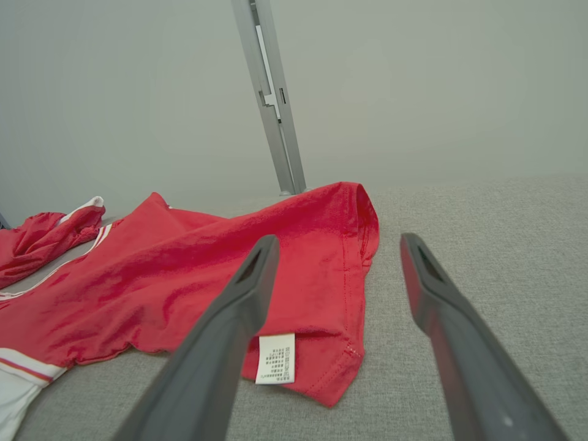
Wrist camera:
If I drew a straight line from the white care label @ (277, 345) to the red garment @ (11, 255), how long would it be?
around 0.402 m
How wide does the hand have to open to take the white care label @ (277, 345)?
around 0.025 m
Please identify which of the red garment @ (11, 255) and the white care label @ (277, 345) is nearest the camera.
the white care label
